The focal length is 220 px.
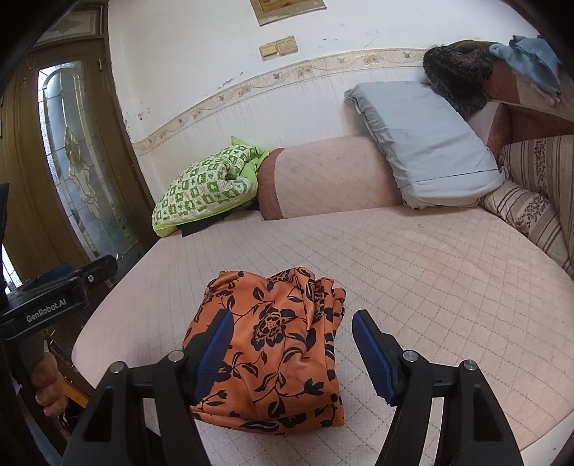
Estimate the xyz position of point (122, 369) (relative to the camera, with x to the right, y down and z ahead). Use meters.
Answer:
(-0.068, 0.048, 0.060)

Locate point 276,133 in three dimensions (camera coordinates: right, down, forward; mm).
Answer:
(-64, -564, 942)

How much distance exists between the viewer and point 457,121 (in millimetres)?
482

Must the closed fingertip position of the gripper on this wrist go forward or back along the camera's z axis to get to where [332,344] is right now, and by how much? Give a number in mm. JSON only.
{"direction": "forward", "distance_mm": 103}

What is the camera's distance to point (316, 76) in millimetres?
741

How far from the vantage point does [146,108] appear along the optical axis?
96.6 centimetres

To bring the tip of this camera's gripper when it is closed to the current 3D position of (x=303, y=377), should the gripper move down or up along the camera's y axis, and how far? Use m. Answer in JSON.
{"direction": "down", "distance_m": 0.085}

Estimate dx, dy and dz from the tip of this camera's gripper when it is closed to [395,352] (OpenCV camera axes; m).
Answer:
(0.044, 0.006, -0.050)

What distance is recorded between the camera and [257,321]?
1.025 feet

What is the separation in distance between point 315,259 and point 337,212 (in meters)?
0.288

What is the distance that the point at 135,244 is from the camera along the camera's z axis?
1130 mm

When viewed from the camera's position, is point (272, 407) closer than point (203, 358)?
No

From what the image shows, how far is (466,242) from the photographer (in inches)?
15.34

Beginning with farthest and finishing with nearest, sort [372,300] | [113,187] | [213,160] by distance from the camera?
[113,187], [213,160], [372,300]

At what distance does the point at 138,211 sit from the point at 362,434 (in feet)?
4.965

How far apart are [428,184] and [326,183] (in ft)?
1.105

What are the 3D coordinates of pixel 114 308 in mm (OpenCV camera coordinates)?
(-573, 186, 533)

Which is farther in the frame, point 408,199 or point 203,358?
point 408,199

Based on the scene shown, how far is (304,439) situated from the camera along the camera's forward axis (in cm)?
19.0

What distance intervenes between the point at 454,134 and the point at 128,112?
174.5 centimetres

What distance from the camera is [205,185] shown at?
0.686 meters

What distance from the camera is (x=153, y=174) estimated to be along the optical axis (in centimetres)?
121.8

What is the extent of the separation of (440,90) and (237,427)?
112.1 centimetres

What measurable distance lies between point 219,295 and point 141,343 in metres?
0.252

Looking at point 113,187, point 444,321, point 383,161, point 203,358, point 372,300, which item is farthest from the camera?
point 113,187

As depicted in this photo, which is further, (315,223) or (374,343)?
(315,223)

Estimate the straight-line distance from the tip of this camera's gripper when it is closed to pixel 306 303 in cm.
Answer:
16.1
